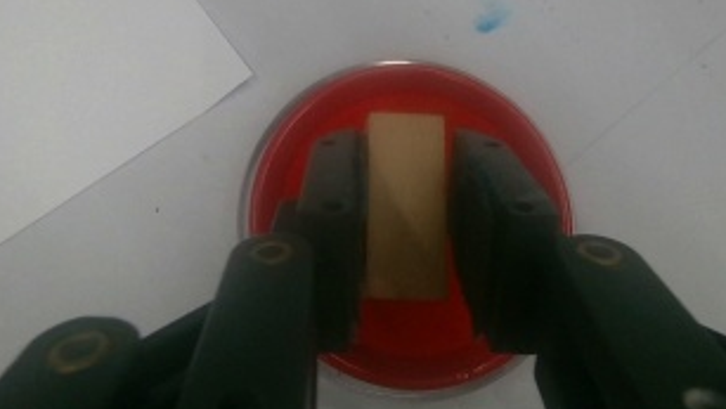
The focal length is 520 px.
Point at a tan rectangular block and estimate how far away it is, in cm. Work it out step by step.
Pixel: (407, 199)
Opposite edges: (406, 114), (406, 299)
Apparent size = 299 - 114 = 185 px
True size ≈ 3.5 cm
Depth = focal length * true size / apparent size = 520 * 3.5 / 185 = 9.8 cm
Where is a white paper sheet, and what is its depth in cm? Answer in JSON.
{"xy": [5, 53], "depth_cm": 13.3}
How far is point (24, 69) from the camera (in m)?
0.133
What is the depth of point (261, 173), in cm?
11.7
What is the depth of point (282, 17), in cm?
14.4
